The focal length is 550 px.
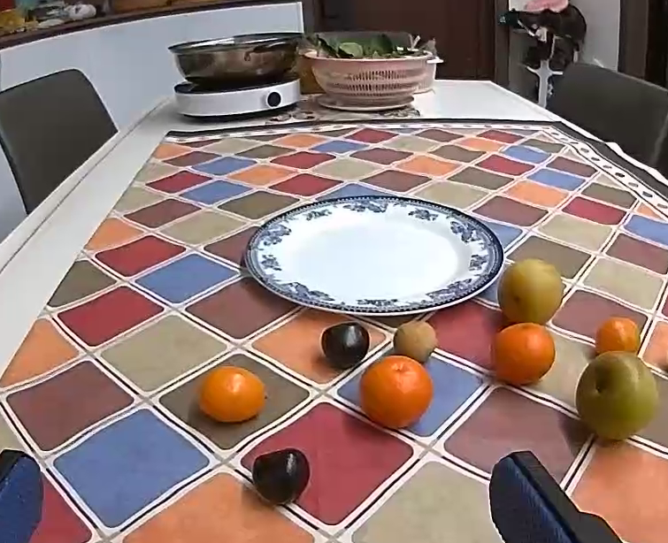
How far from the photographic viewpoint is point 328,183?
0.644m

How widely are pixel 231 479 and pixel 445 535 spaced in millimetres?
112

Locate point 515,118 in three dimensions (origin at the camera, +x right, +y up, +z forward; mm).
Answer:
(355, 296, 985)

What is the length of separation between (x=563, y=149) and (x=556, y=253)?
0.387 meters

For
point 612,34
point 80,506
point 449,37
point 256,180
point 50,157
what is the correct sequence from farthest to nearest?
point 449,37 → point 612,34 → point 50,157 → point 256,180 → point 80,506

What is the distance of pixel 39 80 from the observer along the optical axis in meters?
0.972

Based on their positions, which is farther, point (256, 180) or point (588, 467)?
point (256, 180)

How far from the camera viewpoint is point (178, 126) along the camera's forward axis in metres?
0.970

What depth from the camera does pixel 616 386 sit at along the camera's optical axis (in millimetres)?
260

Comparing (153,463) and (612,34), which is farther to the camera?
(612,34)

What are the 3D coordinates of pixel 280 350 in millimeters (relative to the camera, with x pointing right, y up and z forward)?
(-35, -53, 359)

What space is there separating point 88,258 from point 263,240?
0.576 feet

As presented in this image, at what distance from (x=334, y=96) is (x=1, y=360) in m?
0.810

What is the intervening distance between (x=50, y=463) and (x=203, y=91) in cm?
84.2

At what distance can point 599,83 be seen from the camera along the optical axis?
97.4 cm

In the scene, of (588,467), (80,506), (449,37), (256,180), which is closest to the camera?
(80,506)

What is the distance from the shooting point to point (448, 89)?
4.069 feet

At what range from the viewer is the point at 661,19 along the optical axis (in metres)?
1.704

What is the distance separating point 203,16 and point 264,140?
1.424m

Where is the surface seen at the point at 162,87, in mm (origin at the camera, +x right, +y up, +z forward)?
(-681, 762, 2053)

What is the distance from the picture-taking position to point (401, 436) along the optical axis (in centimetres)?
28.8

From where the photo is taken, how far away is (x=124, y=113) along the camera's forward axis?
6.813 ft

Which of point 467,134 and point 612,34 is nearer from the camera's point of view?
point 467,134
